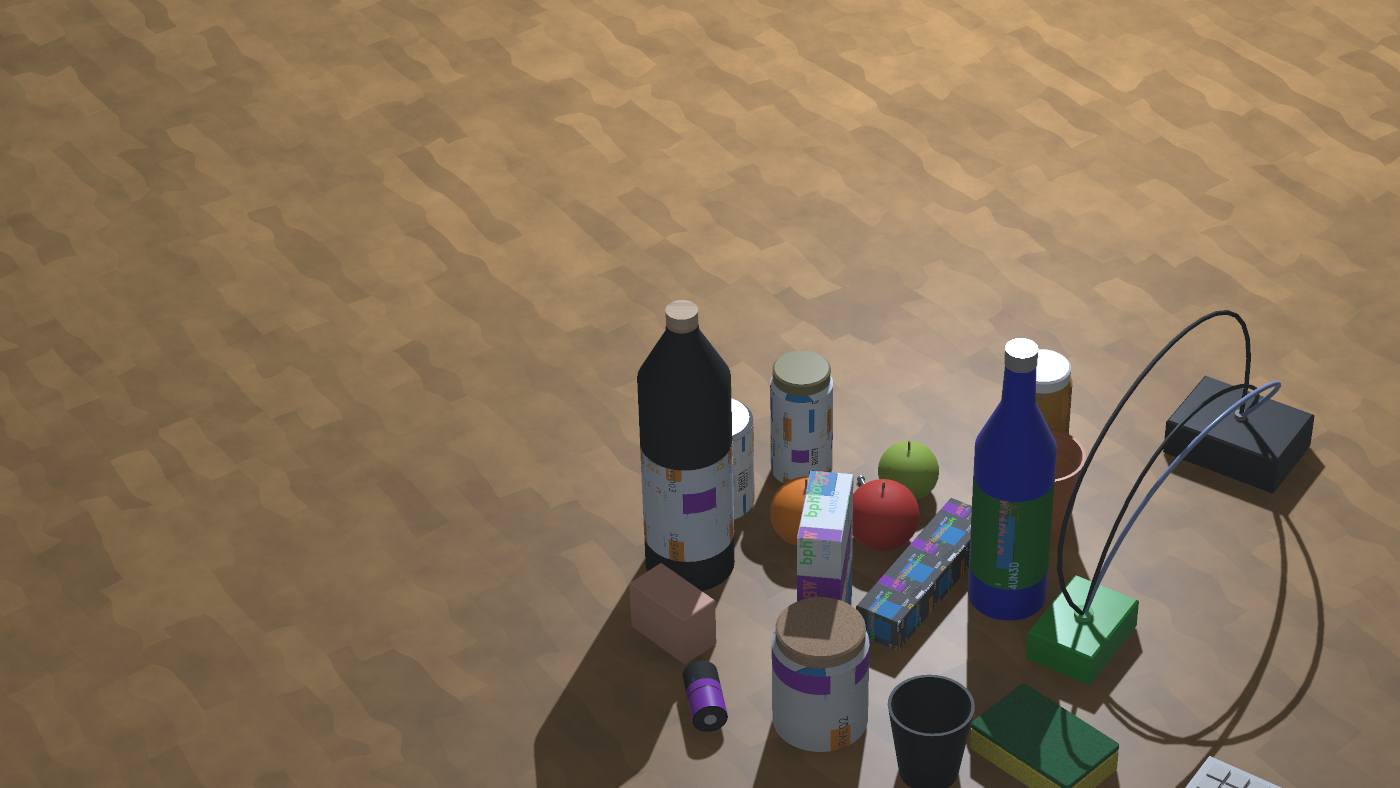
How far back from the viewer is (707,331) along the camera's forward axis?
123.70 inches

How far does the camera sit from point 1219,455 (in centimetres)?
292.1

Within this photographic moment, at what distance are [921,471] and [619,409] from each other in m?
0.35

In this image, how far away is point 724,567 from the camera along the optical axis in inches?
110.93

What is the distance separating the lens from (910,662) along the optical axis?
2733 mm

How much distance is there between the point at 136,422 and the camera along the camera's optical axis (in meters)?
3.04

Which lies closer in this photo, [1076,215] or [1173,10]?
[1076,215]

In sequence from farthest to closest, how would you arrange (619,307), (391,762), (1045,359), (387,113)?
(387,113) → (619,307) → (1045,359) → (391,762)

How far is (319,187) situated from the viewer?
11.072ft

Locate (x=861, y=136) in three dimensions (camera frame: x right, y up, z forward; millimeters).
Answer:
(192, 305, 3433)

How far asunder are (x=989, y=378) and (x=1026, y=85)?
57.8cm

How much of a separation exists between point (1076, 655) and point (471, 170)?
3.497 feet

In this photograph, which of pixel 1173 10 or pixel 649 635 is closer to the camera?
pixel 649 635

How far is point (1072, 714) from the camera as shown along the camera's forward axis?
2.63 m

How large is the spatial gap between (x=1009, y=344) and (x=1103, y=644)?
30.3 centimetres

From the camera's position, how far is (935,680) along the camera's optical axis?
8.531ft

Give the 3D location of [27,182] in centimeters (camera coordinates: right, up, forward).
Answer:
(-78.9, 24.8, 339.6)
